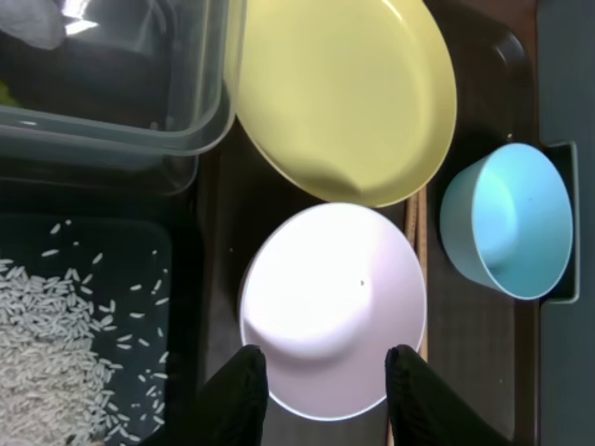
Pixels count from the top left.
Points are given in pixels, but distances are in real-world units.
What distance separates the spot at pixel (367, 385) from the spot at pixel (472, 383)? A rough figure will do. Write numbers in words. -> Thirteen centimetres
What distance separates the spot at pixel (466, 212) from the spot at pixel (508, 126)? A rough figure will do. Write numbers in words. -> Fourteen centimetres
What distance separates the spot at pixel (474, 236) from the spot at pixel (517, 78)? A rough figure will do. Write numbers in words. -> Twenty centimetres
Would you say the spot at pixel (593, 228) or the spot at pixel (367, 385) is farther from the camera? -> The spot at pixel (593, 228)
Does the spot at pixel (508, 126) fall at a range of less than 65 centimetres from the camera? -> Yes
